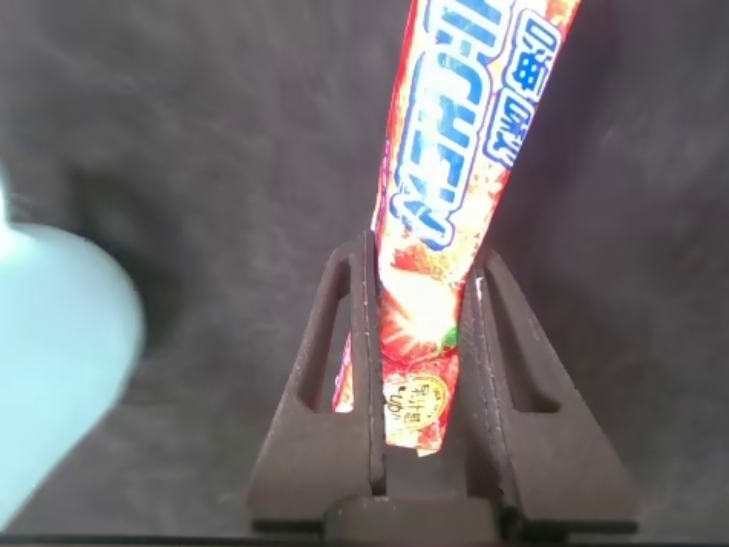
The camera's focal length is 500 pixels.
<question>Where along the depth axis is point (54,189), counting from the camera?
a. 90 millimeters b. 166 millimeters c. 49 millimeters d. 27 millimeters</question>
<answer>b. 166 millimeters</answer>
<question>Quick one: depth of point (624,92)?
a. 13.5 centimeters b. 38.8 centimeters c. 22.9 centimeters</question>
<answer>a. 13.5 centimeters</answer>
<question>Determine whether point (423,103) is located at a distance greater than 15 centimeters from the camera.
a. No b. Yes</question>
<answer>a. No</answer>
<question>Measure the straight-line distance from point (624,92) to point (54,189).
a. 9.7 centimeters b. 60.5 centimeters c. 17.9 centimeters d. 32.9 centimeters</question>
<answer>c. 17.9 centimeters</answer>
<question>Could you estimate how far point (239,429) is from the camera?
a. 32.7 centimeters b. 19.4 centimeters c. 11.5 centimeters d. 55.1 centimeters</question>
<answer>b. 19.4 centimeters</answer>
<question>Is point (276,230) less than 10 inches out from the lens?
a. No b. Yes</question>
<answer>b. Yes</answer>
